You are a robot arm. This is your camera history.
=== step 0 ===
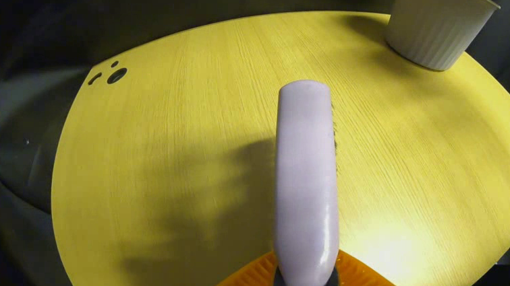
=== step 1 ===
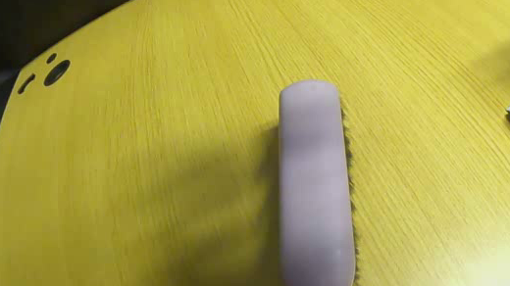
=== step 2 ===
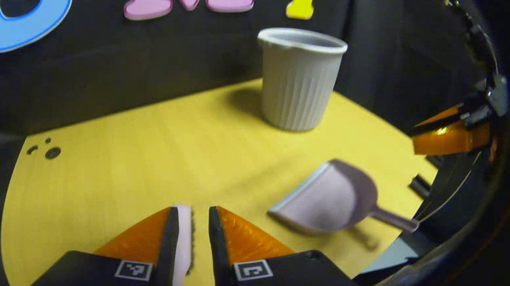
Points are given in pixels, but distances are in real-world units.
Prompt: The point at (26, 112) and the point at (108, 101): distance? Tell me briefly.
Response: Looks like 25 cm.

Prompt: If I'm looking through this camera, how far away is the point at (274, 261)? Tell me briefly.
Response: Looks like 8 cm.

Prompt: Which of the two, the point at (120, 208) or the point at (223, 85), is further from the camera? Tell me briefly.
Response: The point at (223, 85), I'd say.

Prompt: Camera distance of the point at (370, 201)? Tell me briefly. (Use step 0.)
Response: Around 18 cm.

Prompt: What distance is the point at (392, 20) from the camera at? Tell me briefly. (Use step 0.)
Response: Roughly 28 cm from the viewpoint.

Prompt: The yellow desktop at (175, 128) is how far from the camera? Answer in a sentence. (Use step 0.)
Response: The depth is 27 cm.

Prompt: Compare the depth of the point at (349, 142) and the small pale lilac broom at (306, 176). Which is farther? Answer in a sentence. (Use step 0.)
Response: The point at (349, 142) lies farther out.

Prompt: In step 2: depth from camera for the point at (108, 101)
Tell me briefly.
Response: 43 cm.

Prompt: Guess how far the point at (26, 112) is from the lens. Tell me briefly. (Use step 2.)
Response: Somewhere near 29 cm.

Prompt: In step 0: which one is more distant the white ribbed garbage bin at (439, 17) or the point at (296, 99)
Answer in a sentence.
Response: The more distant is the white ribbed garbage bin at (439, 17).

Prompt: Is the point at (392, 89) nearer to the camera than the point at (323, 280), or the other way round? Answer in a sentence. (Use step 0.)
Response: The closer one is the point at (323, 280).

